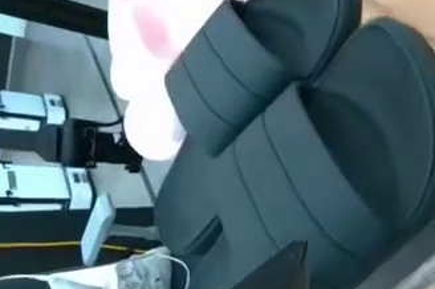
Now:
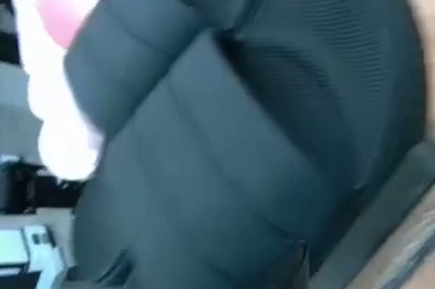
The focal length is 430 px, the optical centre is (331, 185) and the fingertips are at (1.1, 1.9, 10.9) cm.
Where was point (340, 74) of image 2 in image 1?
[390, 130]
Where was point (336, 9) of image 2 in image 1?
[393, 83]
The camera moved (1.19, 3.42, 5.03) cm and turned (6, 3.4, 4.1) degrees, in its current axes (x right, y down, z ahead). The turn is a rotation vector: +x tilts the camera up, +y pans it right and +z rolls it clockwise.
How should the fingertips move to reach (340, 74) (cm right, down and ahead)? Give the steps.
Same point in image 1: (390, 130)
Lens distortion: small
With the camera's turn undone = (390, 130) rotated by (-6, -3.4, -4.1) degrees = (361, 172)
Disparity in y = 172 − 74 = 98 px
Pixels from centre = 172 − 185 = -13 px
Depth = (focal length × move down − pixels from centre × move ahead) ÷ disparity = (430 × 3.42 − (-13) × 5.03) ÷ 98 = (1470.6 − (-65.39)) ÷ 98 = 1535.99 ÷ 98 = 15.7 cm
Right of the camera = (x − centre x) × depth ÷ focal length = (340 − 331) × 15.7 ÷ 430 = 0.3 cm
Down from the camera = (y − centre y) × depth ÷ focal length = (74 − 185) × 15.7 ÷ 430 = -4.1 cm
Offset = (right, down, depth) − fingertips = (0.3, -4.1, 15.7) − (1.1, 1.9, 10.9) = (-0.8, -6.0, 4.8) cm
Between the fingers? no
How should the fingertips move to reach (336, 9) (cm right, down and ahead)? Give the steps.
Same point in image 1: (393, 83)
Lens distortion: small
With the camera's turn undone = (393, 83) rotated by (-6, -3.4, -4.1) degrees = (361, 127)
Disparity in y = 127 − 9 = 118 px
Pixels from centre = 127 − 185 = -58 px
Depth = (focal length × move down − pixels from centre × move ahead) ÷ disparity = (430 × 3.42 − (-58) × 5.03) ÷ 118 = (1470.6 − (-291.74)) ÷ 118 = 1762.34 ÷ 118 = 14.9 cm
Right of the camera = (x − centre x) × depth ÷ focal length = (336 − 331) × 14.9 ÷ 430 = 0.2 cm
Down from the camera = (y − centre y) × depth ÷ focal length = (9 − 185) × 14.9 ÷ 430 = -6.1 cm
Offset = (right, down, depth) − fingertips = (0.2, -6.1, 14.9) − (1.1, 1.9, 10.9) = (-0.9, -8.0, 4.0) cm
Between the fingers? no
